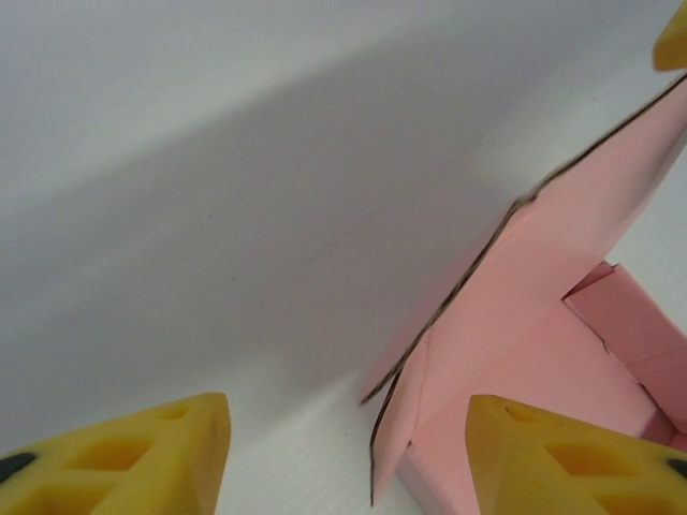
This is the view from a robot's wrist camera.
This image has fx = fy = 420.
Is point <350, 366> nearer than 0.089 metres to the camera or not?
no

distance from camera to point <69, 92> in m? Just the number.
0.237

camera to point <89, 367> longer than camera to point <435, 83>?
no

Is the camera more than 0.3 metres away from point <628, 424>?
no

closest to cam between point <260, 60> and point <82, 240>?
point <82, 240>

